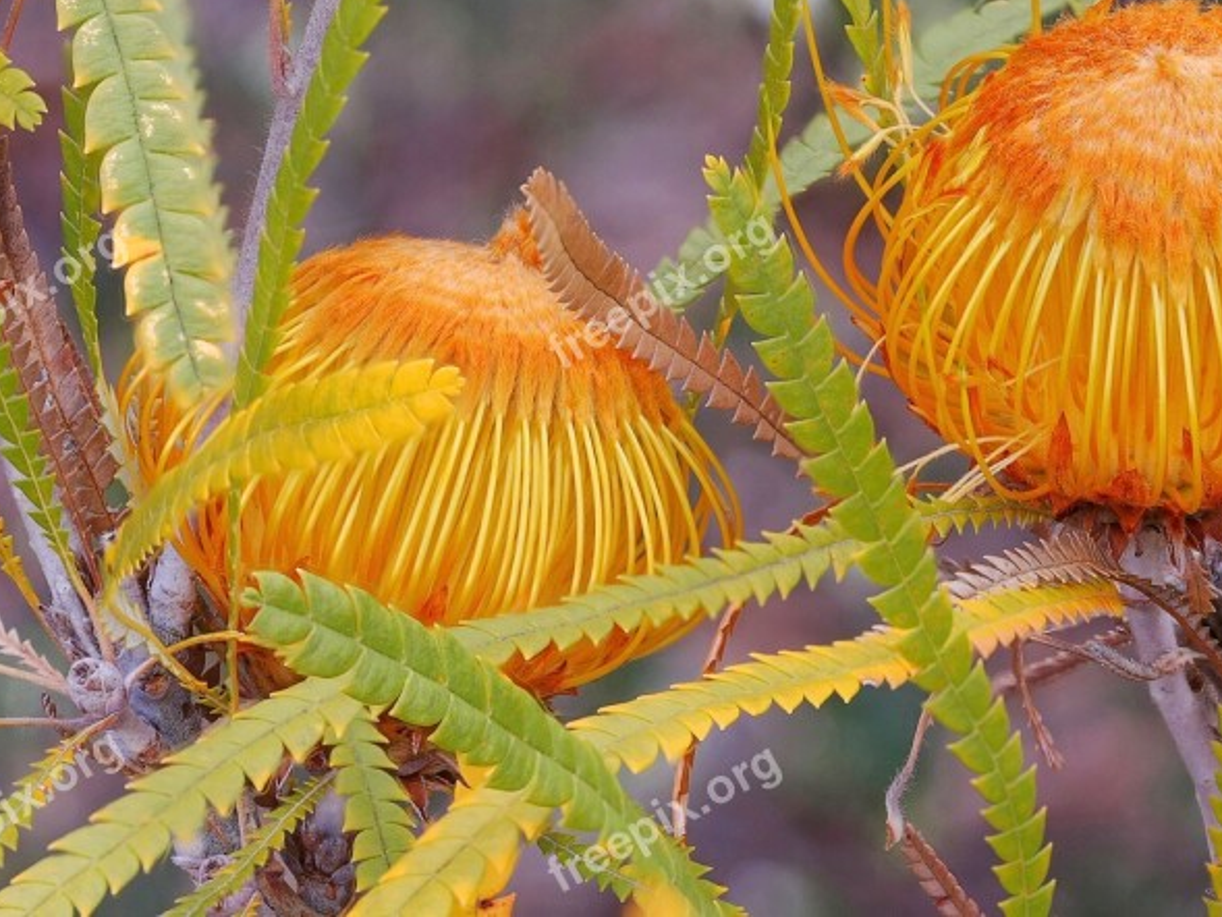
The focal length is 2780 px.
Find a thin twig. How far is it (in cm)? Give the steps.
Position in the image: (1173, 685)
Edges: (1142, 536), (1212, 818)
Size in pixels = sqrt((1212 - 1142)**2 + (818 - 536)**2) = 291 px
Actual size ~ 4.2 cm
Depth = focal length * actual size / size in pixels = 2780 * 4.2 / 291 = 40.1 cm
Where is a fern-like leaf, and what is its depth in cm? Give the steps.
Position in the image: (889, 536)
Edges: (714, 162), (1044, 909)
Size in pixels = sqrt((1044 - 714)**2 + (909 - 162)**2) = 817 px
Actual size ~ 9.5 cm
Depth = focal length * actual size / size in pixels = 2780 * 9.5 / 817 = 32.3 cm
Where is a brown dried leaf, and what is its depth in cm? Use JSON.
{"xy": [30, 320], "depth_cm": 38.3}
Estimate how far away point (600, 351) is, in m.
0.401
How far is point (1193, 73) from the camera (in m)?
0.379
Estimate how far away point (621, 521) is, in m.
0.396
